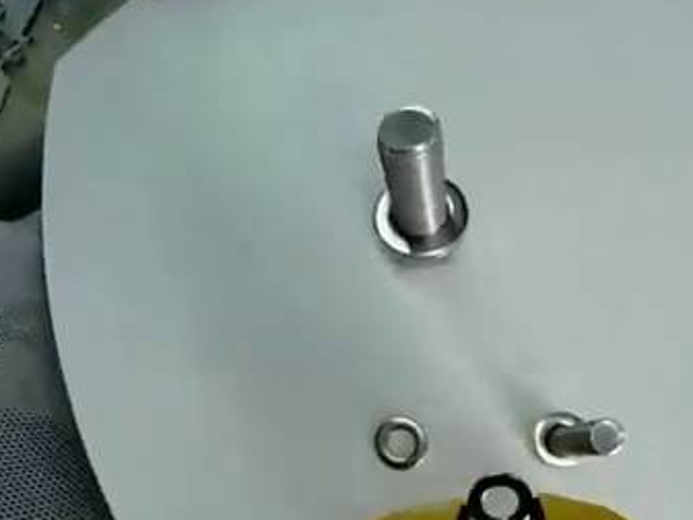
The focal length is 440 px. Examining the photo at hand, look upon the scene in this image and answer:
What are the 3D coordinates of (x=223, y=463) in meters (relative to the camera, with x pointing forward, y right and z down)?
(0.165, -0.057, 0.081)

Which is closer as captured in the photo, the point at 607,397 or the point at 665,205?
the point at 607,397

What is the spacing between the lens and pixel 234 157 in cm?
22.9

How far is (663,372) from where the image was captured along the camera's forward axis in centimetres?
13.4

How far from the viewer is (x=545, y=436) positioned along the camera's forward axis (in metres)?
0.13

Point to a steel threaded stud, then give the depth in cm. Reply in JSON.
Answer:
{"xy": [417, 174], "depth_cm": 13.1}

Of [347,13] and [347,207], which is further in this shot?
[347,13]

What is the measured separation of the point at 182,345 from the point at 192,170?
9.7 centimetres

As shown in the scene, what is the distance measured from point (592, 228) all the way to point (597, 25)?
159mm

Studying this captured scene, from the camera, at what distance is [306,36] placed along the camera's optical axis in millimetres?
264

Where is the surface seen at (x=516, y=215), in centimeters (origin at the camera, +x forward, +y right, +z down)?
(17.7, 7.2, -2.0)

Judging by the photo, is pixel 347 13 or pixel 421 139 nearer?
pixel 421 139

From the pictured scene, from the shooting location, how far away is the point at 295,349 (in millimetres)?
176

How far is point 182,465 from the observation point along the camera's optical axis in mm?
169

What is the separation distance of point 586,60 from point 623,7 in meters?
0.09

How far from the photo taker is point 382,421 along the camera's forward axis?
0.512 feet

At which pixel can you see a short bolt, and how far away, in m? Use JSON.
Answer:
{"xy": [578, 438], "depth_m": 0.093}

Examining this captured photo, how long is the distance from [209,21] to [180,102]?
96mm

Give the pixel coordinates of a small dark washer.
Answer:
(500, 502)

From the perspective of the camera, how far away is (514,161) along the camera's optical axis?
0.617 ft

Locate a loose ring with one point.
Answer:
(399,442)
